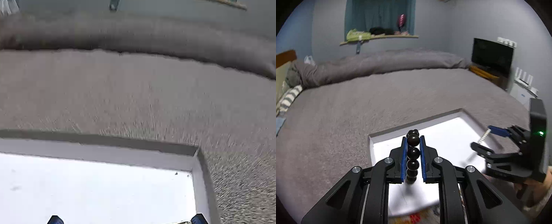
The spot at (47, 74) lies at a distance from the white tray at (91, 146) of about 36.3 centimeters.
The estimated depth of the white tray at (91, 146) from the camera is 24.2 centimeters.
Between the spot at (78, 114) and the spot at (251, 205), the one that lies farther from the camera is the spot at (78, 114).
Given the spot at (143, 47) and the spot at (47, 74), the farther one from the lens is the spot at (143, 47).
The estimated depth of the spot at (105, 153) from the camera is 24.4 centimeters.
